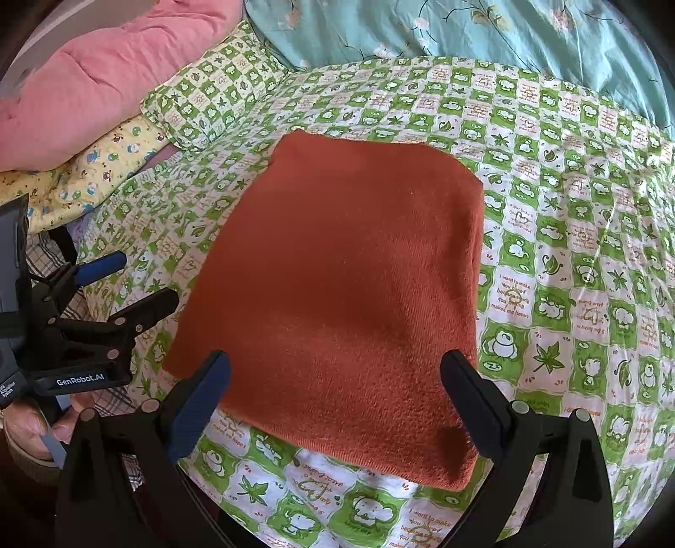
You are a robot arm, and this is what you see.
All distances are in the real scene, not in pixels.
> How far is the point at (292, 121) located from the point at (215, 76)?
26.5 cm
> How far does the point at (474, 135) lie from the point of view of this shot?
28.8 cm
> How far is the point at (395, 132) from where the picture was taken?
32.6 cm
> How far from the camera would you say the point at (292, 121) is?
42.3 cm
> Give an estimate of the distance between the point at (395, 132) and the point at (174, 144).
51.3 cm
> For this image, determine the depth of the point at (537, 196).
22.5 cm
> Which has more distance from the camera: the point at (174, 144) or the point at (302, 394)?
the point at (174, 144)
